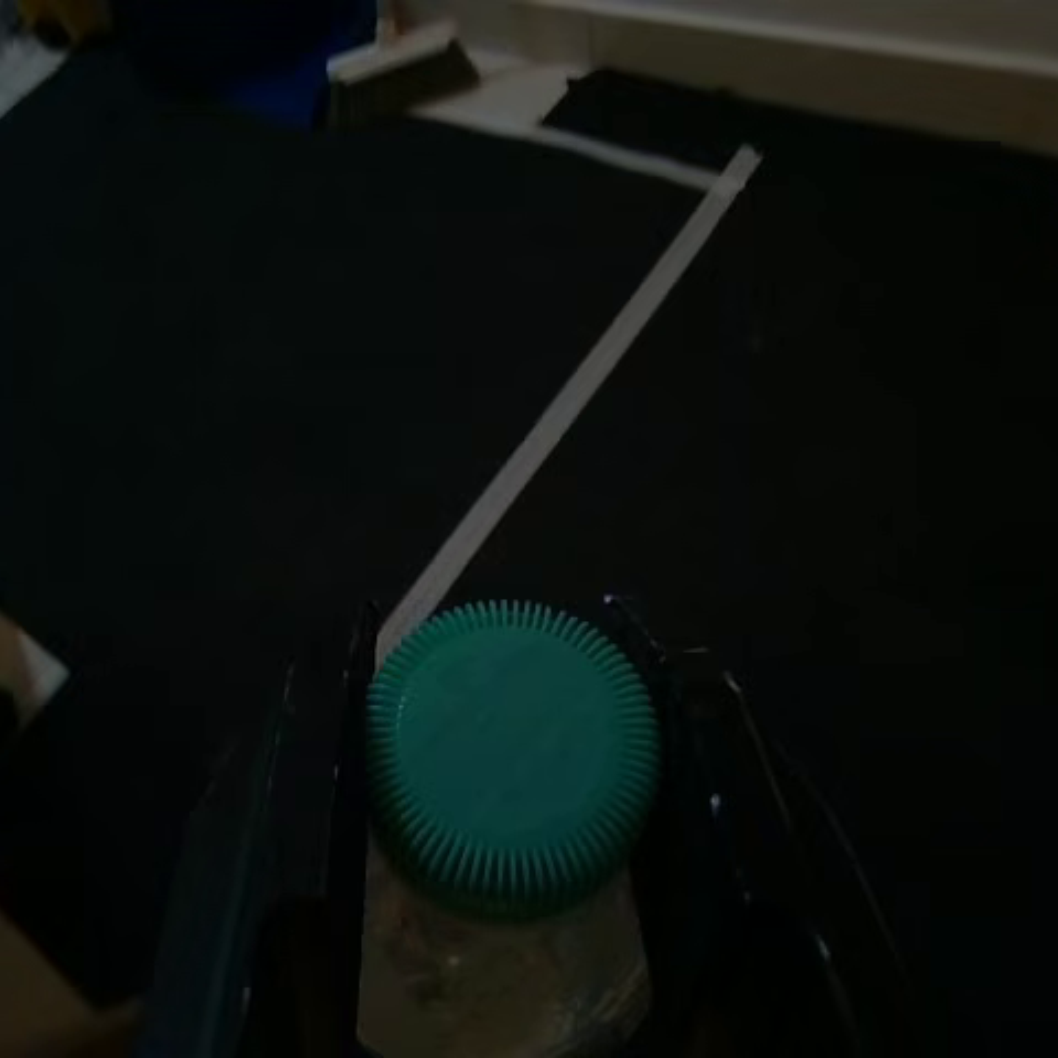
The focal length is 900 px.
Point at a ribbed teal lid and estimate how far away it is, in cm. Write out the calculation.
Pixel: (512, 726)
Edges: (369, 759), (657, 759)
Size in the image = 657 - 369 = 288 px
Real size: about 2.7 cm
Depth = focal length * real size / size in the image = 900 * 2.7 / 288 = 8.4 cm
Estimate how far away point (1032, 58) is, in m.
1.041
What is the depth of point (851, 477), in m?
0.932
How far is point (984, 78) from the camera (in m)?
1.077
